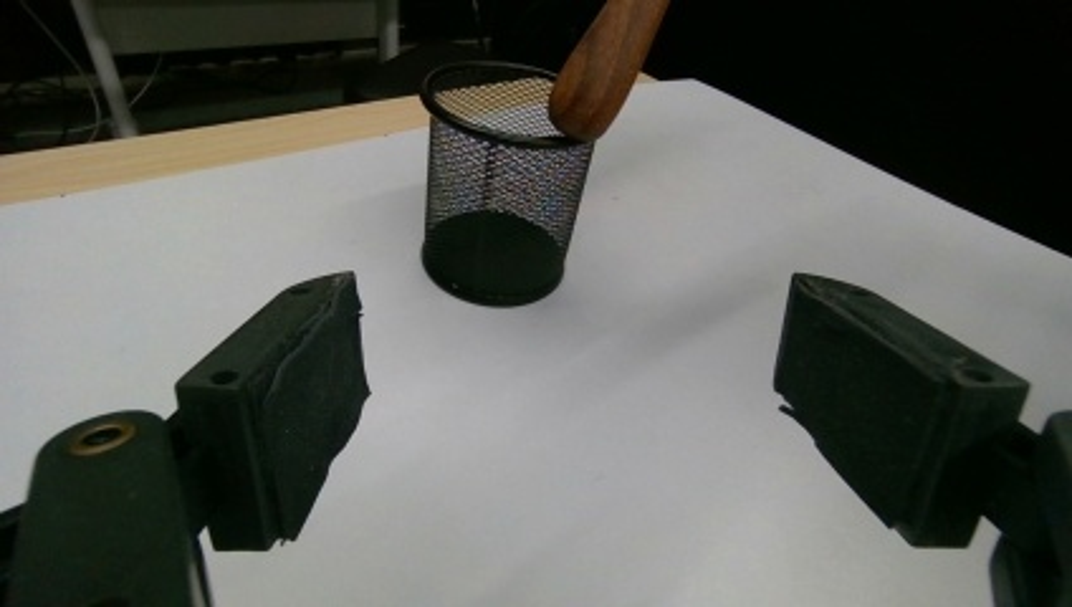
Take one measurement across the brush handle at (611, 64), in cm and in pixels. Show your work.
Real span ≈ 2.7 cm
Edge pixels: (577, 48), (636, 77)
Span in pixels = √((636 - 577)² + (77 - 48)²) = 66 px
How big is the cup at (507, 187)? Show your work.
Real span ≈ 12.8 cm
Edge pixels: (506, 63), (509, 304)
Span in pixels = √((509 - 506)² + (304 - 63)²) = 241 px
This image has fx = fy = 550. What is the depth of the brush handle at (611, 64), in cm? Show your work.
Depth = focal length · real span / span in pixels = 550 · 2.7 / 66 = 22.5 cm
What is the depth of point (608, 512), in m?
0.218
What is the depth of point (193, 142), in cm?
40.0
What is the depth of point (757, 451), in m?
0.252
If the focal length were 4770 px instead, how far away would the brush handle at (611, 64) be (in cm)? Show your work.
Depth = focal length · real span / span in pixels = 4770 · 2.7 / 66 = 195.1 cm
